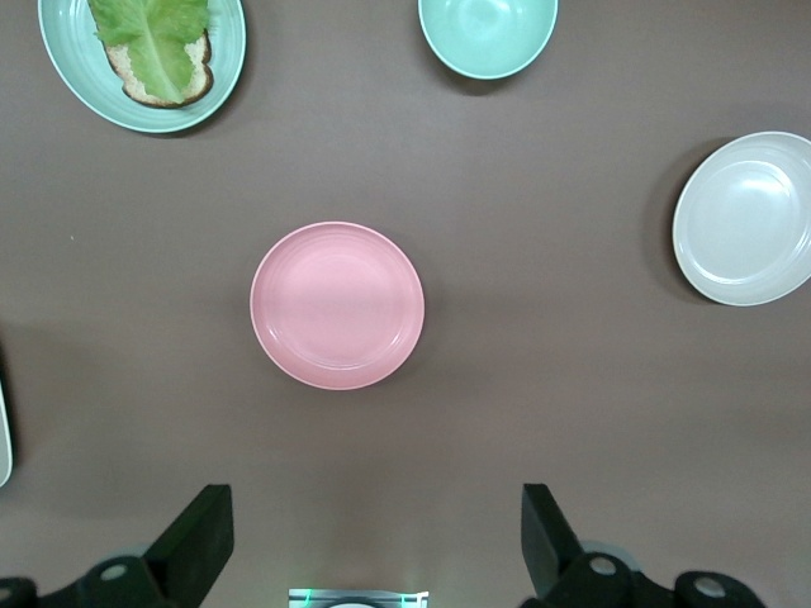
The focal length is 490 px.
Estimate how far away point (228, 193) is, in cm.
54.9
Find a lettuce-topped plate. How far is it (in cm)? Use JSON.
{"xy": [77, 56], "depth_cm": 50.0}
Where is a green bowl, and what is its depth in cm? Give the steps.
Position in the image: (485, 38)
Opposite edges: (427, 39), (548, 39)
Size in the image = 548 − 427 = 121 px
Real size ≈ 12.0 cm
Depth = focal length × real size ÷ size in the image = 490 × 12.0 ÷ 121 = 48.6 cm
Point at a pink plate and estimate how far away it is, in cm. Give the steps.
Position in the image: (336, 291)
Opposite edges: (251, 305), (423, 305)
Size in the image = 423 − 251 = 172 px
Real size ≈ 19.7 cm
Depth = focal length × real size ÷ size in the image = 490 × 19.7 ÷ 172 = 56.1 cm
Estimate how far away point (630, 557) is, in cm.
67.9
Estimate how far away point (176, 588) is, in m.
0.115
